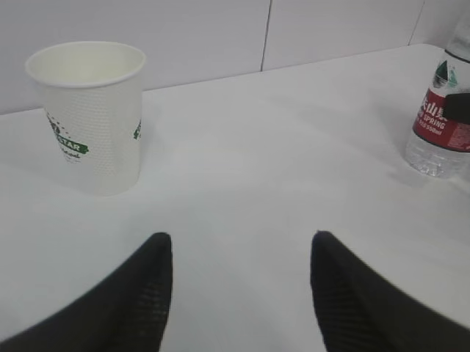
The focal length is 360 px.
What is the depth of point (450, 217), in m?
0.346
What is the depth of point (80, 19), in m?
0.417
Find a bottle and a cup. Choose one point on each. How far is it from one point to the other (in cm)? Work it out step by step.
Bottle: pixel (442, 110), depth ≈ 35.0 cm
Cup: pixel (91, 122), depth ≈ 27.3 cm
Gap across the image ≈ 30.8 cm
Depth gap = 35.0 - 27.3 = 7.7 cm
Straight-line distance = sqrt(gap across the image^2 + depth gap^2) = sqrt(30.8^2 + 7.7^2) = 31.7 cm
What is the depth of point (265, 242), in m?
0.299
